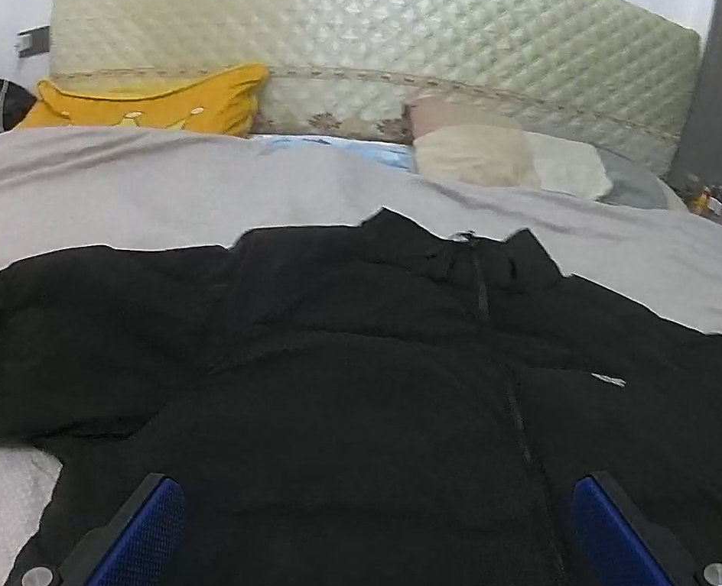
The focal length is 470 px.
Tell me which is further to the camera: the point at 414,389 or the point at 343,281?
the point at 343,281

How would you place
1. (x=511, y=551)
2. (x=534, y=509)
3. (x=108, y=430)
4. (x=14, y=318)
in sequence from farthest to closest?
(x=14, y=318)
(x=108, y=430)
(x=534, y=509)
(x=511, y=551)

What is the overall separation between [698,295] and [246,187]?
678 mm

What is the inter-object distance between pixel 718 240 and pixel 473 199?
0.53 meters

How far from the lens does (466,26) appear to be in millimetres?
965

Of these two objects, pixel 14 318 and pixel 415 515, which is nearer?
pixel 415 515

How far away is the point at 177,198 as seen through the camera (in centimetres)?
61.2

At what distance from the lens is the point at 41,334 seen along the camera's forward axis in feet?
0.97

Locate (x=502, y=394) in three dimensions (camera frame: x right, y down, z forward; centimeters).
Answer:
(9.9, 7.0, 31.4)

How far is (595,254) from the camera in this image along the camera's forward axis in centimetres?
62.8

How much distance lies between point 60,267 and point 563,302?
0.45 m

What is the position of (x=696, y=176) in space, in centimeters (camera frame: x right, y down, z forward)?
(100.7, -38.5, 114.3)

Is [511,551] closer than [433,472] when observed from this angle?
Yes

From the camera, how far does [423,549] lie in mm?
206

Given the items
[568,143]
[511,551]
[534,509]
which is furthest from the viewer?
[568,143]

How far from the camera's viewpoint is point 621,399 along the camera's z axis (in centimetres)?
32.3

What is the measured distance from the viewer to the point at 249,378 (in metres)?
0.30

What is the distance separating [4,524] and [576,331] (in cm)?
48.4

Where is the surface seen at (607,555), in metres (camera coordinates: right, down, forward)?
(0.055, 0.057, 0.082)

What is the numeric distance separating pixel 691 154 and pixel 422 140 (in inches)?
34.31

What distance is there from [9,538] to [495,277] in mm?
461

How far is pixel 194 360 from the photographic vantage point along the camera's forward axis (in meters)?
0.31

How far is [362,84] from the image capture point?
1044mm
